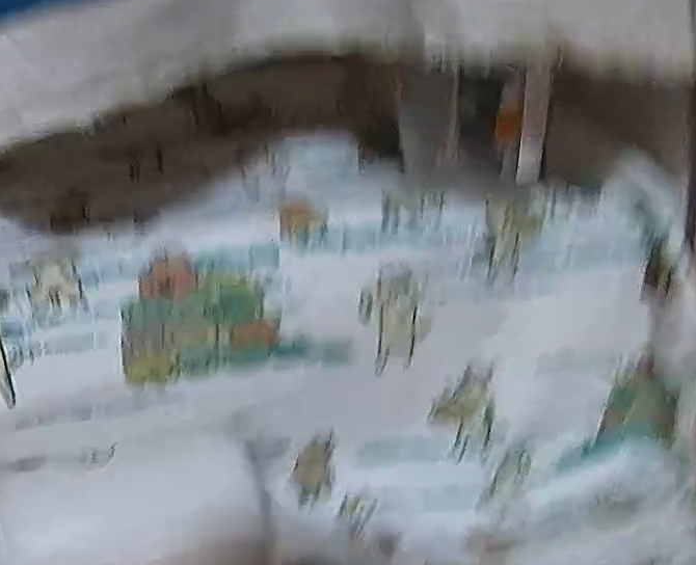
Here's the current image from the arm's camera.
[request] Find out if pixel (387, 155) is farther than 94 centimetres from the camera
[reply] no
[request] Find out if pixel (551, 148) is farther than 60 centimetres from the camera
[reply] no
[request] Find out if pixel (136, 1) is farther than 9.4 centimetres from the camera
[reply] yes
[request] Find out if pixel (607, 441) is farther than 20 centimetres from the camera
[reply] yes
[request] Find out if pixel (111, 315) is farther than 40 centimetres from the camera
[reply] no
